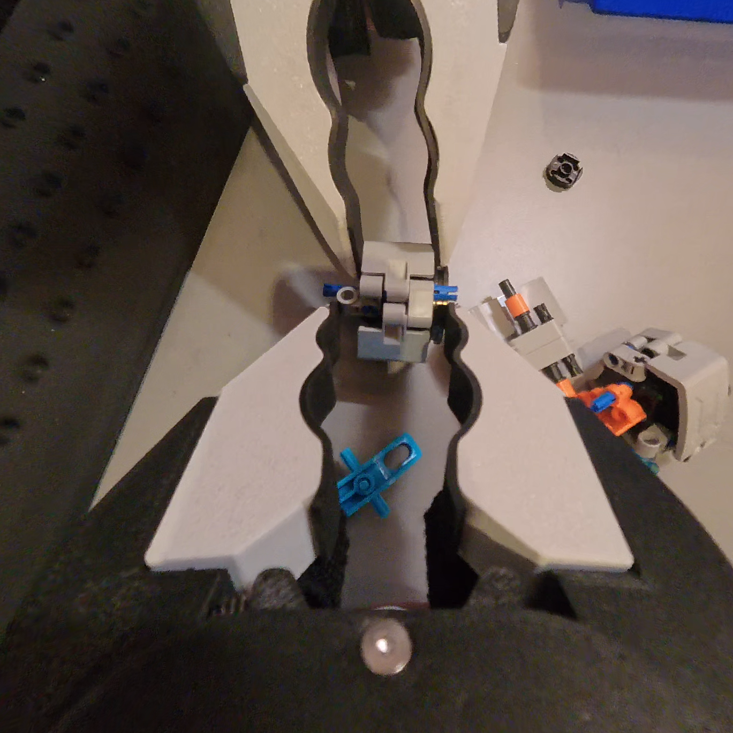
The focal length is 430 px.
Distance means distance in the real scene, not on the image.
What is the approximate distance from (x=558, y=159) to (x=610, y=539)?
0.190 meters

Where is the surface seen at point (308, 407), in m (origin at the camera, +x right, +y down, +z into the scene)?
(-0.012, 0.009, 0.094)

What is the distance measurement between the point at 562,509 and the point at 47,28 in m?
0.249

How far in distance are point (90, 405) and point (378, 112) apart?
0.174 m

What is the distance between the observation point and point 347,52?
0.498 feet

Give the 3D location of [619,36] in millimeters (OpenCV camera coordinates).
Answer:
(135, -175, 213)

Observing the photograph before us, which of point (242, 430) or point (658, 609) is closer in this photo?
point (658, 609)

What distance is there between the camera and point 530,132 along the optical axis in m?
0.202

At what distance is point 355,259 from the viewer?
0.472 feet

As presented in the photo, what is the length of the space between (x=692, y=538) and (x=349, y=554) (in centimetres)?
12.6

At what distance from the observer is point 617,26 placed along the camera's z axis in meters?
0.215

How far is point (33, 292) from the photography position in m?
0.159

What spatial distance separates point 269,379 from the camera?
0.324ft

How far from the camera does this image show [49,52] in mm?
174

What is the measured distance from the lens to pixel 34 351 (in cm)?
15.6

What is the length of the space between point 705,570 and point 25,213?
0.716 feet

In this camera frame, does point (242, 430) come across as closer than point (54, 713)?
No

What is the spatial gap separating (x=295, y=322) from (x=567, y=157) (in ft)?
0.490

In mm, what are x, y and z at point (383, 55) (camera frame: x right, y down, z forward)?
(9, -153, 205)

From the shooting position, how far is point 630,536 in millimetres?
65
